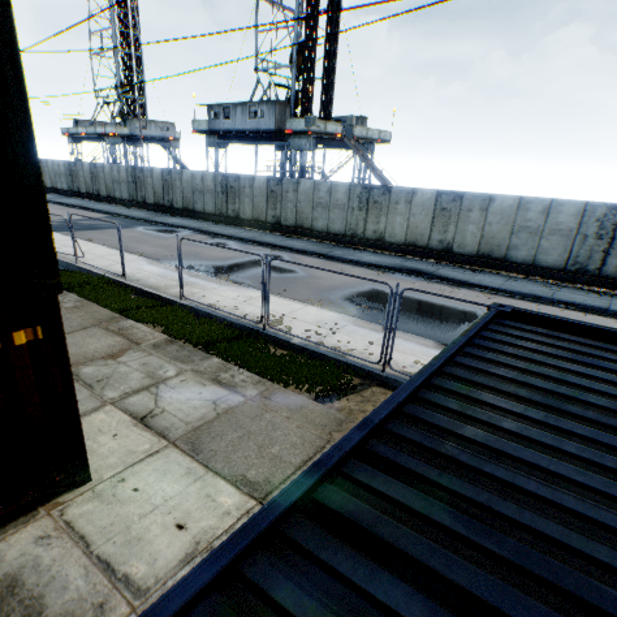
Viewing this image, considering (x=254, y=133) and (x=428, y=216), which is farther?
(x=254, y=133)

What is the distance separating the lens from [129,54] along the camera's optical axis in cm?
5295

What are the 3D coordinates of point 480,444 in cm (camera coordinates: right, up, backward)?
(117, -94, -288)

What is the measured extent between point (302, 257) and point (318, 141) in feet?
54.0

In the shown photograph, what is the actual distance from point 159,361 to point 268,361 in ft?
8.80

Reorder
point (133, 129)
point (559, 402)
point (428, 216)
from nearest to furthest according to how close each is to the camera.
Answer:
point (559, 402)
point (428, 216)
point (133, 129)

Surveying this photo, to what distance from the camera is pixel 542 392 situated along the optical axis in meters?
3.70

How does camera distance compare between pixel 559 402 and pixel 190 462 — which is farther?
pixel 190 462

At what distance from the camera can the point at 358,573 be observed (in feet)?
6.02

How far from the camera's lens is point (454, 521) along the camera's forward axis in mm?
2195

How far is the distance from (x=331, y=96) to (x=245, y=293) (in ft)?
89.2

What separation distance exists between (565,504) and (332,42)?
3882cm

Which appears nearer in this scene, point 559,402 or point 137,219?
point 559,402

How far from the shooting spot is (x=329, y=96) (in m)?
36.1

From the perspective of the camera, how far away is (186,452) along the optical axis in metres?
6.72

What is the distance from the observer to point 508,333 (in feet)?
16.2

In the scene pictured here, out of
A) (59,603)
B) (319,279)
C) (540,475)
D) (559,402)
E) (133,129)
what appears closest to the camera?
(540,475)

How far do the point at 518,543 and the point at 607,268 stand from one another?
66.2ft

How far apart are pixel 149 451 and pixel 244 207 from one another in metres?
24.5

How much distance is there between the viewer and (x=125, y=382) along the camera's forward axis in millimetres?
8704

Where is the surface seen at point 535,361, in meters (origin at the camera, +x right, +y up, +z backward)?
(2.21, -0.54, -4.28)

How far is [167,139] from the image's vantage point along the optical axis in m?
56.7

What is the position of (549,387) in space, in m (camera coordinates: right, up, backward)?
(2.07, -0.70, -3.76)
